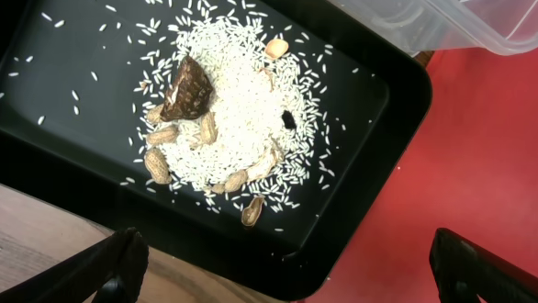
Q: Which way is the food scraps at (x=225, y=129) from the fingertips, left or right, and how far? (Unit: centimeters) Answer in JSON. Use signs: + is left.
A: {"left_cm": 4.5}
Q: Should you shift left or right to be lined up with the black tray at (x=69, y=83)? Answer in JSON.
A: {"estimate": "left"}
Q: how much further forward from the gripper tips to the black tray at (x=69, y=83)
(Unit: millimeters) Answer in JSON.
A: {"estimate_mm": 126}
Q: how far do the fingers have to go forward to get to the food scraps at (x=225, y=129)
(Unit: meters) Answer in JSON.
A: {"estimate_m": 0.125}
